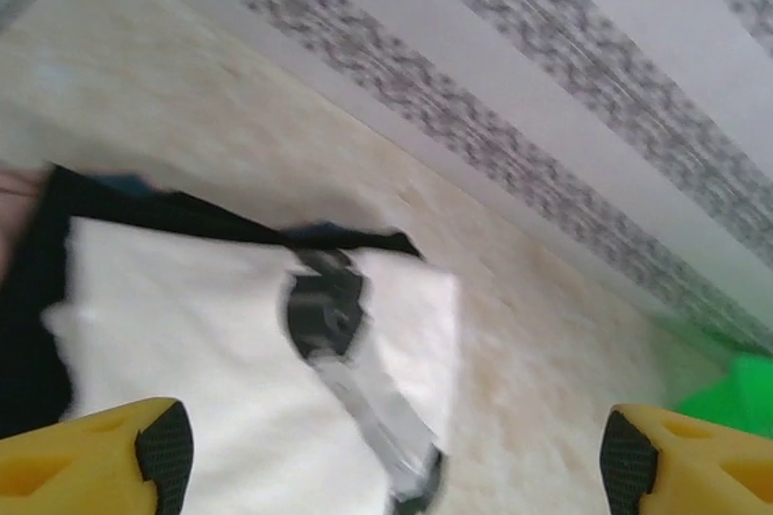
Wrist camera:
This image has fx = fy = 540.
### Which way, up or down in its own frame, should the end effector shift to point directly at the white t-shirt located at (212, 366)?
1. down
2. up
1.

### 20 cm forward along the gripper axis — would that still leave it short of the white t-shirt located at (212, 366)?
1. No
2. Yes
1.

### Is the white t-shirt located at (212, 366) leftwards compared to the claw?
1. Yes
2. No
1.

